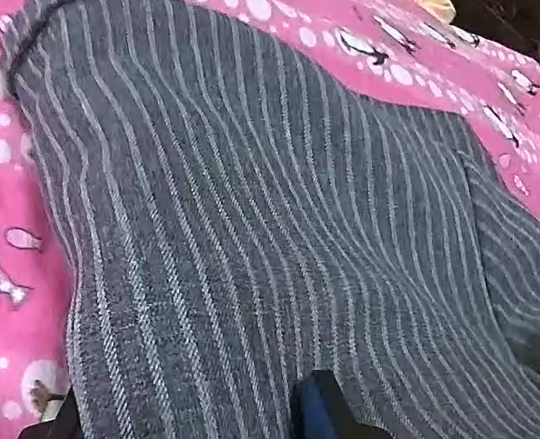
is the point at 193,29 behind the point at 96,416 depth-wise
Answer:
yes
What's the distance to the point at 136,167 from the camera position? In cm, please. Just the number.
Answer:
14.0
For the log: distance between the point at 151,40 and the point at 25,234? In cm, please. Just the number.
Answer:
8.5
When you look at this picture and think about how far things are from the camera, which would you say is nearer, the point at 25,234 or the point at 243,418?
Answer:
point at 243,418
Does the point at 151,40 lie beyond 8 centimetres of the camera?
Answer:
yes
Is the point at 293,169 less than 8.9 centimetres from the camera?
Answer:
no
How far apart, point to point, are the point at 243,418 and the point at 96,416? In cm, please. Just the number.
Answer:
3.1
